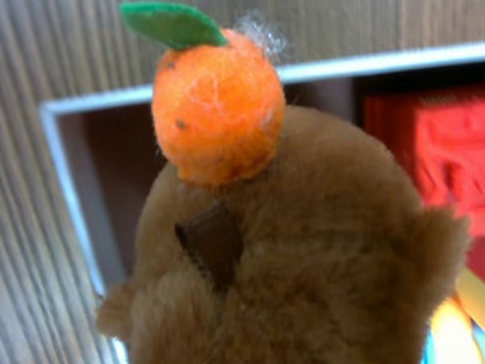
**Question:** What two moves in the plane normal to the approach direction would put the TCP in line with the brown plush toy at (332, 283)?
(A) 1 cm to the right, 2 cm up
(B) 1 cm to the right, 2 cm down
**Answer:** A

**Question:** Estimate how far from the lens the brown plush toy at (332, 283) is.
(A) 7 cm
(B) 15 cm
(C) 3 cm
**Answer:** A

